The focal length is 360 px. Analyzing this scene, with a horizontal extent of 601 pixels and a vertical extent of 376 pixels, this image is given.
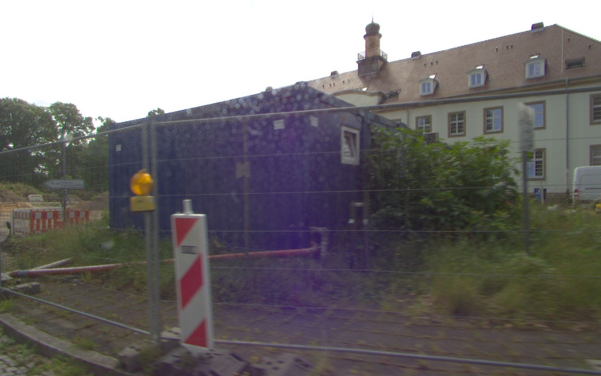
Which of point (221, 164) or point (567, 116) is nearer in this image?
point (221, 164)

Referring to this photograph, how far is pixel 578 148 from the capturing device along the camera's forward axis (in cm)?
2856

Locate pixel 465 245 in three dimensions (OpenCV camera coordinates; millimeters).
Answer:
(2445, 819, 5454)

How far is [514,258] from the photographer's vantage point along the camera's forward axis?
4.72 metres

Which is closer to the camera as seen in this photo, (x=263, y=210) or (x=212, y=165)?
(x=263, y=210)

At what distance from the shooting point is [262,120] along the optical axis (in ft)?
20.7

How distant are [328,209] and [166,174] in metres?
3.78

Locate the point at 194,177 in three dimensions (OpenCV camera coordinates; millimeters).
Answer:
(-2182, -202, 7332)

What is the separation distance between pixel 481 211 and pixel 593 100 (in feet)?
96.9

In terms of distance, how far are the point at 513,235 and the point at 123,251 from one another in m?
6.47

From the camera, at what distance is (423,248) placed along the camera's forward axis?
6.12 metres

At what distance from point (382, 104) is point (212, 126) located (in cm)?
492

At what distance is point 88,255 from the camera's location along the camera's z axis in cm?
661

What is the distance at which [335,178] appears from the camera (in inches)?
263

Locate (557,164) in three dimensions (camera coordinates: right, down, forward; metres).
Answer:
(20.31, -1.79, 29.33)

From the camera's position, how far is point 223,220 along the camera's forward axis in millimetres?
6852

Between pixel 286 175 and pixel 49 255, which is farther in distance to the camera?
pixel 49 255

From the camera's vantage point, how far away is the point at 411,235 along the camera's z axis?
21.0 feet

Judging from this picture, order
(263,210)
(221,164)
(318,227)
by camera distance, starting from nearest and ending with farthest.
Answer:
(318,227) < (263,210) < (221,164)

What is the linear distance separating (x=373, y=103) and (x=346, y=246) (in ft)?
12.8

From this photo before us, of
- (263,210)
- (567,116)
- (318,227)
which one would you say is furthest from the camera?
(567,116)

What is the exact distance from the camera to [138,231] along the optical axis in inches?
305

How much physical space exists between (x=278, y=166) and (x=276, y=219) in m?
0.86
